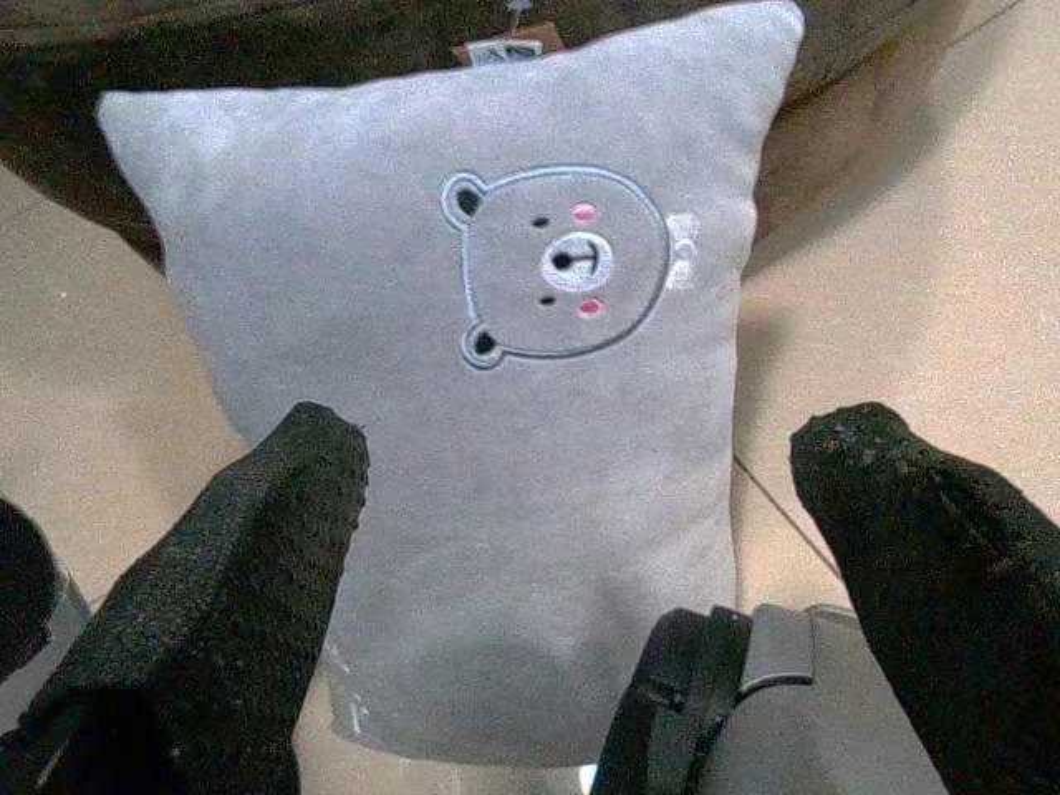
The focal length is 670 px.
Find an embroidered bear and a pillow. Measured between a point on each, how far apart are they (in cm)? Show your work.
Embroidered bear: pixel (565, 240), depth ≈ 23.2 cm
Pillow: pixel (484, 260), depth ≈ 22.7 cm
Gap in the image plane ≈ 2.9 cm
Depth gap = 23.2 - 22.7 = 0.5 cm
Total distance = √(gap in the image plane² + depth gap²) = √(2.9² + 0.5²) = 2.9 cm
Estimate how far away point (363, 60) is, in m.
0.277
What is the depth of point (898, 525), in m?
0.079
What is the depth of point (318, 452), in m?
0.088
